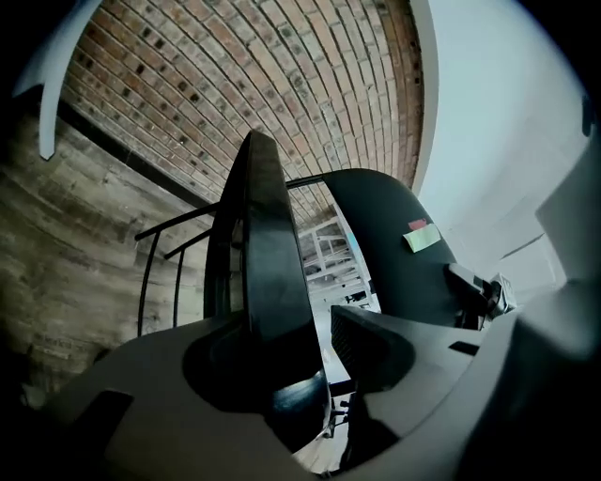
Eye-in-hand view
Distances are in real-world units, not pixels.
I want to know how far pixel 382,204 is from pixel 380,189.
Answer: 41 mm.
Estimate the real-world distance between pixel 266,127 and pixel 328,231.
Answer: 776 mm.
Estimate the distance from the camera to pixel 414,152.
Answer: 706 mm.
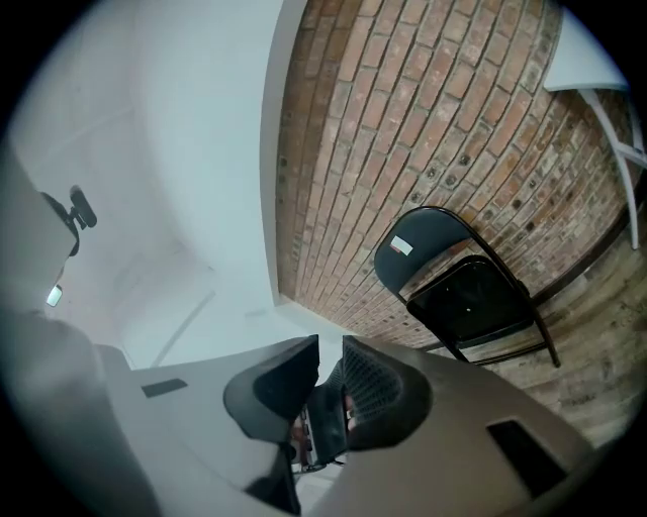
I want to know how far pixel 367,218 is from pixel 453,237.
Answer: 302 mm.
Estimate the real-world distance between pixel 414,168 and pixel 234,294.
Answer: 1729 mm.
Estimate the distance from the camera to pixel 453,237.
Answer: 372 mm.
